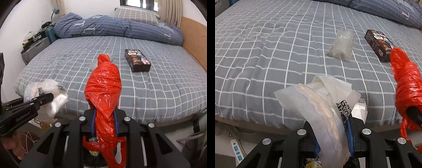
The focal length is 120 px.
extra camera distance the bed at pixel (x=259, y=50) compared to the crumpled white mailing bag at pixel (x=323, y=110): 0.214 metres
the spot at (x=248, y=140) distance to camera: 0.588 metres
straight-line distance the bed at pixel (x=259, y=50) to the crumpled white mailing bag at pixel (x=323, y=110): 0.305 metres
